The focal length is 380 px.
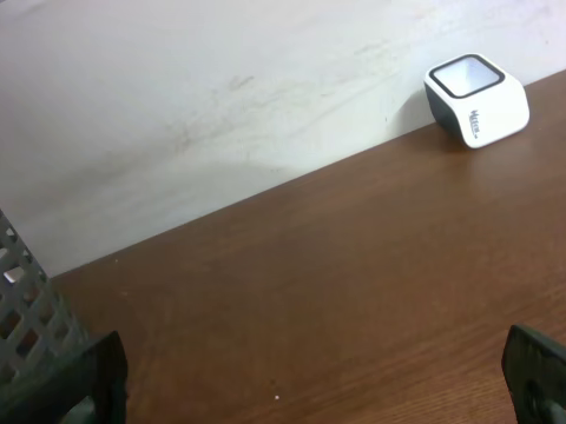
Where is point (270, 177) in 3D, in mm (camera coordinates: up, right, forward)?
(58, -19, 640)

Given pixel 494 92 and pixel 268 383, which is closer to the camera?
pixel 268 383

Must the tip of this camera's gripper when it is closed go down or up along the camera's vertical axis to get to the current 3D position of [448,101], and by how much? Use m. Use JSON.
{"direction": "up", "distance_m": 0.173}

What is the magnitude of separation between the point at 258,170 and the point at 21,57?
358mm

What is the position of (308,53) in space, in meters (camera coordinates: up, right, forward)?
(0.228, 0.037, 0.549)

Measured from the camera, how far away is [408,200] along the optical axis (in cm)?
44.3

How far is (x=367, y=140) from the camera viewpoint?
0.61 meters

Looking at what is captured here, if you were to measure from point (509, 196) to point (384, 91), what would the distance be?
274 millimetres

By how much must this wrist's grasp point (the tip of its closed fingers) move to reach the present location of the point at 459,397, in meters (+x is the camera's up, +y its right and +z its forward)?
(-0.085, 0.105, 0.140)

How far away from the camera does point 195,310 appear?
44.1cm

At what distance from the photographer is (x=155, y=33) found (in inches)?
21.20

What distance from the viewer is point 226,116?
591 millimetres

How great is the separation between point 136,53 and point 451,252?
48.9 centimetres

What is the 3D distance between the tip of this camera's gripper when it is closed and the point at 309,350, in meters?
0.24

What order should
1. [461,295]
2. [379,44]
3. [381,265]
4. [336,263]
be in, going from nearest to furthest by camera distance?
[461,295], [381,265], [336,263], [379,44]

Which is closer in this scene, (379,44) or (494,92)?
(494,92)

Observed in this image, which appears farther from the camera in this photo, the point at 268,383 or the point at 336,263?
the point at 336,263

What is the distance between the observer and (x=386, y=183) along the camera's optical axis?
498 millimetres

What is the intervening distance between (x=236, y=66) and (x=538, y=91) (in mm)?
447

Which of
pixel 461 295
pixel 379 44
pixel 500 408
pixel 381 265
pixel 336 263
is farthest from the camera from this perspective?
pixel 379 44

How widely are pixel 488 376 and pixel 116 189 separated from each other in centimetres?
59.4

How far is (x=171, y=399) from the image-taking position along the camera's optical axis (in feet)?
1.12

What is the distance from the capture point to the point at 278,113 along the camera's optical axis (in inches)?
23.25

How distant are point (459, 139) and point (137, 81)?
0.47 meters

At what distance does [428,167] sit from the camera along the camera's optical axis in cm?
48.7

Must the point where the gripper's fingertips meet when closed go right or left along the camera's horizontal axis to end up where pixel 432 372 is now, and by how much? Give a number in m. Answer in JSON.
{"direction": "right", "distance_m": 0.096}

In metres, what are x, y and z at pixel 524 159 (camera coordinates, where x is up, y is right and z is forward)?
(0.060, 0.276, 0.413)
